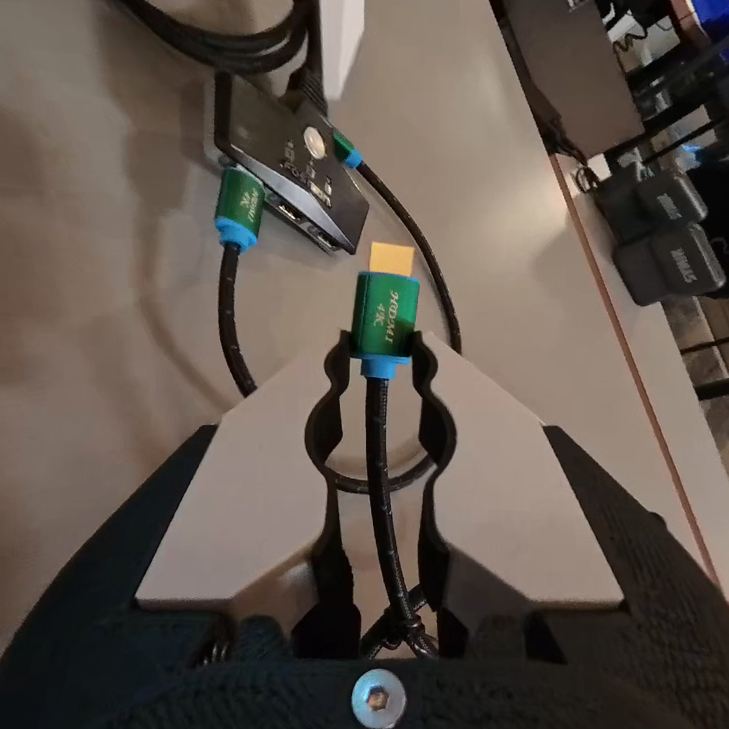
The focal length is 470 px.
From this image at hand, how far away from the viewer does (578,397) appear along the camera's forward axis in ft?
1.283

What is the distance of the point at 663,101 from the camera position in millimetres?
2596

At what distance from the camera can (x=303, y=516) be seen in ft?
0.248

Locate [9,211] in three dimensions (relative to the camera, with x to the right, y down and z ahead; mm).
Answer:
(-125, -54, 172)

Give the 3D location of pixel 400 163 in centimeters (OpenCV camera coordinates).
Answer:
(2.6, -13.9, 32.5)

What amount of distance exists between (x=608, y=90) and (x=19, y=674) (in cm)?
69.6

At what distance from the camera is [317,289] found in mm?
248

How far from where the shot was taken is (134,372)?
0.181m

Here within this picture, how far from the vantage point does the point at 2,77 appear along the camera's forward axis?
0.604 ft

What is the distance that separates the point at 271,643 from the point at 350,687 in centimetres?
1.2

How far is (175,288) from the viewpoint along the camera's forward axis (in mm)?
201

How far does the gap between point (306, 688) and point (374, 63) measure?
38.3cm

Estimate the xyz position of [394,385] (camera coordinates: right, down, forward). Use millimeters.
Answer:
(18, 12, 262)

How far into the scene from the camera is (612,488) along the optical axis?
0.079 meters

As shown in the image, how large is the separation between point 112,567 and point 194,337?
0.464ft

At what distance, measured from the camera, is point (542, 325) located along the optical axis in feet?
1.269
